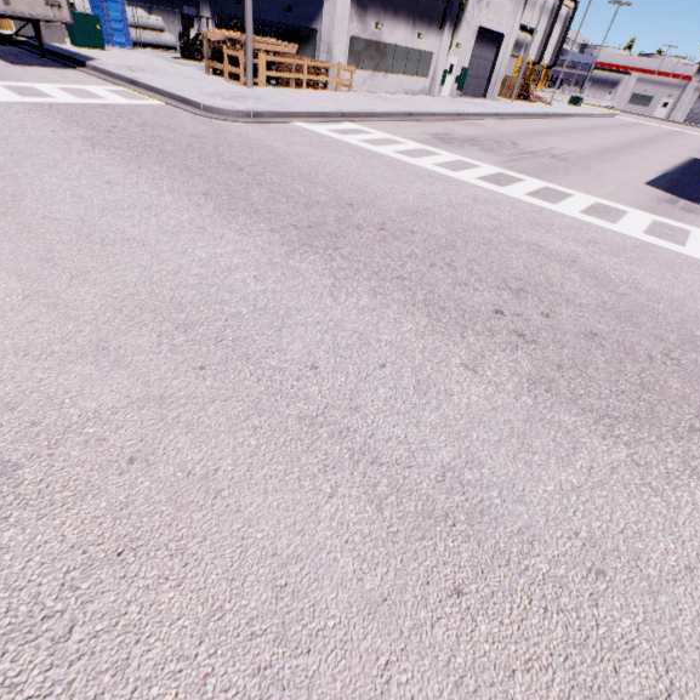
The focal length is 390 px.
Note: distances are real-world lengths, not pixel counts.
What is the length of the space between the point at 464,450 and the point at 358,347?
144 centimetres

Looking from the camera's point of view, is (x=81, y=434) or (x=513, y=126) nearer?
(x=81, y=434)

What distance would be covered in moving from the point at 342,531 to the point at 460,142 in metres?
16.3

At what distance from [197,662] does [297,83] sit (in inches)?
963

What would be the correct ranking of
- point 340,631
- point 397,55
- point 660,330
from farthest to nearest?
1. point 397,55
2. point 660,330
3. point 340,631

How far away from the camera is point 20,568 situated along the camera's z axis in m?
1.98

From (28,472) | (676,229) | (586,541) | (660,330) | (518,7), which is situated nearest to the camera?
(28,472)

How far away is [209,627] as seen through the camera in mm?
1893

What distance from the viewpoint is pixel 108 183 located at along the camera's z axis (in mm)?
6445

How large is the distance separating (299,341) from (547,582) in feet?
8.95

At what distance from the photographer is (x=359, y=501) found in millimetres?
2559

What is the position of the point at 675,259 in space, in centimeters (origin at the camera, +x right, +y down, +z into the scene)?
(634, -177, 766)

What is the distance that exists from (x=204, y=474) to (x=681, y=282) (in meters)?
8.08

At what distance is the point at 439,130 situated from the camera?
1701cm

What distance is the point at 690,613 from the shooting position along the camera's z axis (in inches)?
90.4

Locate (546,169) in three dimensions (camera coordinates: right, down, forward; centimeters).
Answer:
(665, -611, 1337)

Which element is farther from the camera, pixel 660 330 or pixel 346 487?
pixel 660 330

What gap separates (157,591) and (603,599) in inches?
100

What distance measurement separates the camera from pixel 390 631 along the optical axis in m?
1.99

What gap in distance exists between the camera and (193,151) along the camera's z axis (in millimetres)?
8757

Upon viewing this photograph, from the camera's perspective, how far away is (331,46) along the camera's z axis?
2092 cm

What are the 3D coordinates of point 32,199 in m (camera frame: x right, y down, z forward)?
(-4.50, -2.12, 5.53)

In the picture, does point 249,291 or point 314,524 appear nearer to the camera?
point 314,524
